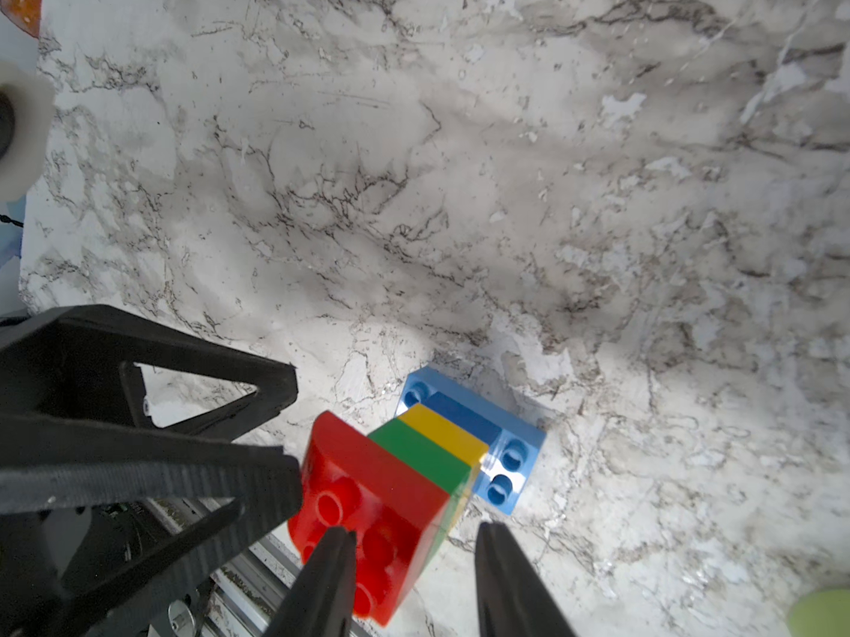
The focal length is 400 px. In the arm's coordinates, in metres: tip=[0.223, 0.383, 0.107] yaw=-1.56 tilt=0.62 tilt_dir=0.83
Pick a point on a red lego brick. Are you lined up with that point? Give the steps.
Red lego brick: pixel (367, 493)
Going straight down, the gripper lands at: (426, 530)
Gap right in the picture ~ -0.015 m
Gap up in the picture ~ 0.008 m
Picture right, in the arm's axes = (cos(yaw), sin(yaw)) = (cos(-1.56), sin(-1.56)) = (0.011, -1.000)
Picture up, in the arm's axes = (-sin(yaw), cos(yaw)) = (1.000, 0.011)
Move = gap right * picture right + gap up * picture up = -0.015 * (0.011, -1.000) + 0.008 * (1.000, 0.011) = (0.008, 0.015) m
Target = tip + move = (0.223, 0.383) + (0.008, 0.015) = (0.231, 0.398) m
Length of the move = sqrt(0.008**2 + 0.015**2) = 0.017 m
Lined up (within 0.02 m)? 0.017 < 0.02, so yes
